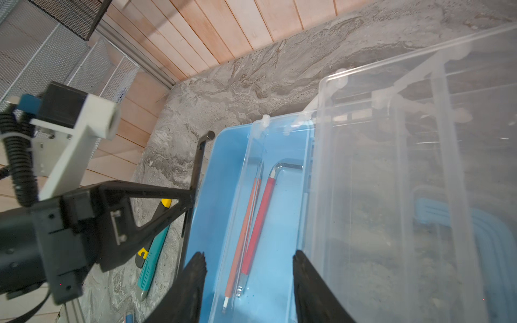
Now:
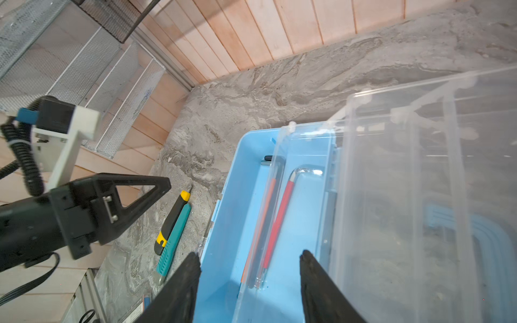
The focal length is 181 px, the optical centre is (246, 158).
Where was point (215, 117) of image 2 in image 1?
[195, 115]
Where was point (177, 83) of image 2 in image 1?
[156, 81]
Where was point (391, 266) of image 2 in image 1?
[381, 271]
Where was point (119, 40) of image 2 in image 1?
[83, 37]
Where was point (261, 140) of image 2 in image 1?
[237, 137]
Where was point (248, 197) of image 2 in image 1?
[228, 200]
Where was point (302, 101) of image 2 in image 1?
[282, 92]
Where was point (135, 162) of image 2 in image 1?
[115, 168]
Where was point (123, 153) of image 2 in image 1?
[101, 160]
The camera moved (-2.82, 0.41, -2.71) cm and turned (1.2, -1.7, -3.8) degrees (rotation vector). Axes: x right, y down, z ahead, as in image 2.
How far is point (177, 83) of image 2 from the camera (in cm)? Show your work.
Same point in image 1: (156, 81)
Lens distortion: small
Corrected for the turn = (156, 81) rotated by (-1.2, 1.7, 3.8) degrees = (168, 81)
Disparity in x = 168 - 177 = -9 px, too small to triangulate
Estimated depth ≈ 77.1 cm
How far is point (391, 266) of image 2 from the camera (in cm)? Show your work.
Same point in image 1: (381, 271)
Lens distortion: small, but non-square pixels can throw off triangulation
Estimated depth ≈ 19.3 cm
